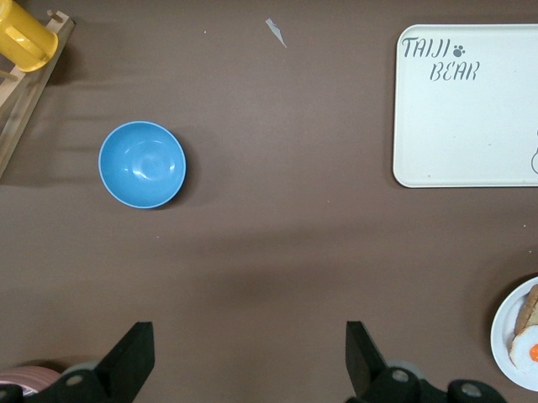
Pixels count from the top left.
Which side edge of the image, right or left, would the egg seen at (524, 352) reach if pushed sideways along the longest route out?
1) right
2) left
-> 2) left
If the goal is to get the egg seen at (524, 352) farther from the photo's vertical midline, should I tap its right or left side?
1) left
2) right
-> 1) left
